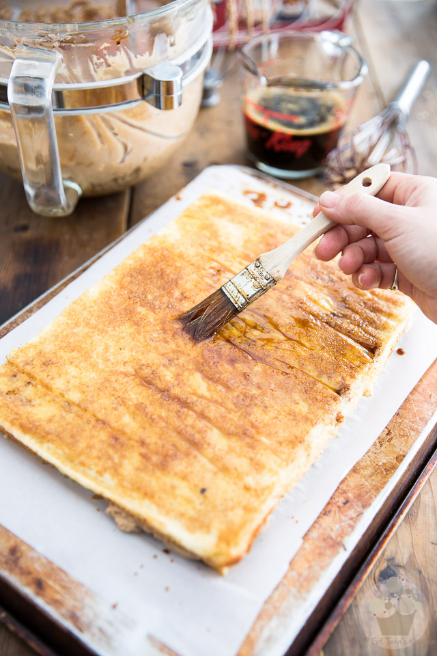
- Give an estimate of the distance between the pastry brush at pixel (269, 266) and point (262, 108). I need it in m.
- 0.215 metres
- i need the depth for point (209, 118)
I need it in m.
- 0.738 metres
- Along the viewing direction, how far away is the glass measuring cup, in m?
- 0.637 metres
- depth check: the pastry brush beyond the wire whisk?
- no
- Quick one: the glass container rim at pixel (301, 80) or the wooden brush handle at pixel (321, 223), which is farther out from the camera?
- the glass container rim
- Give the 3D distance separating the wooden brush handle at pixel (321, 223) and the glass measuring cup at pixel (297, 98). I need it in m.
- 0.207 metres
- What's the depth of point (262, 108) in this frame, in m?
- 0.630 metres
